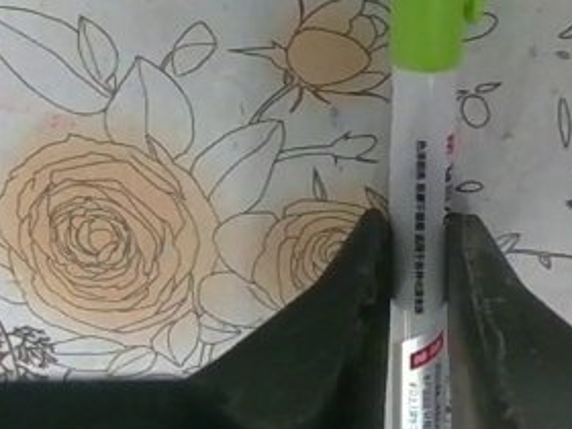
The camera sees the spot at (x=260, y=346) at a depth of 9.1 cm.
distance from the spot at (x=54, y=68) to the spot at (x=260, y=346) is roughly 7.9 cm
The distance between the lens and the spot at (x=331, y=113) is 14.5 cm.
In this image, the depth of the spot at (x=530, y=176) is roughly 14.2 cm.
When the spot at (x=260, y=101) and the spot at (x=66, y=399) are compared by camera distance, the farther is the spot at (x=260, y=101).
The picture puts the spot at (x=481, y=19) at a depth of 13.3 cm.
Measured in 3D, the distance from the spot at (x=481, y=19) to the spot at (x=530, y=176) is 2.8 cm.
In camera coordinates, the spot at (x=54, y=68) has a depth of 15.1 cm.
